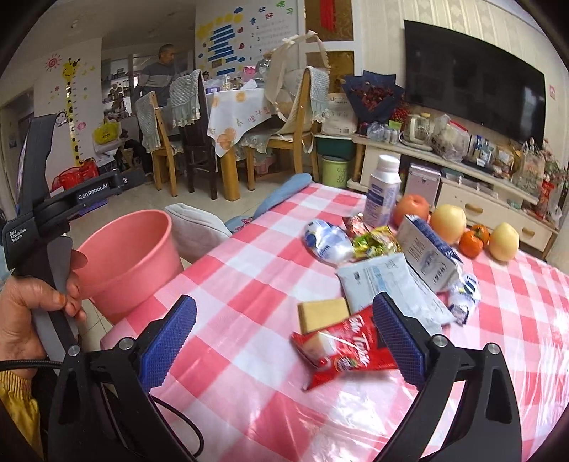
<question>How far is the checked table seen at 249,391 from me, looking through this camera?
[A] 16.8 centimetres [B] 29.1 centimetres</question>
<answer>A</answer>
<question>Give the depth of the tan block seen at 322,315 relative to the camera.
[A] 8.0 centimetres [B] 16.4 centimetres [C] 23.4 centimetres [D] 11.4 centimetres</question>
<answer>C</answer>
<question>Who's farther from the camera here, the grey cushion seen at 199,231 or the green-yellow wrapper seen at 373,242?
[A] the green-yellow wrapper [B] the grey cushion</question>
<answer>B</answer>
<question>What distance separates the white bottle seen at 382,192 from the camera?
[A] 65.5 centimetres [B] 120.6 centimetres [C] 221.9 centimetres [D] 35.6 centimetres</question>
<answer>D</answer>
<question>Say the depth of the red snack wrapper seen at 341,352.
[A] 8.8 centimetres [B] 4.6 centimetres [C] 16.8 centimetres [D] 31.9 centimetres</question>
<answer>C</answer>
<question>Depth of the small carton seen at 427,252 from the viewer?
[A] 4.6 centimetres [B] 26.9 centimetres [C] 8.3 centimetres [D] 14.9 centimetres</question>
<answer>B</answer>
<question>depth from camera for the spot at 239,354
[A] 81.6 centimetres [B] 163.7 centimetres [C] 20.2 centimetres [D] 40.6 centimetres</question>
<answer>C</answer>
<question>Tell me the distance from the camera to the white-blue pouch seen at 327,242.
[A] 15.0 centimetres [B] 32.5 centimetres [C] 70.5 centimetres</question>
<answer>B</answer>
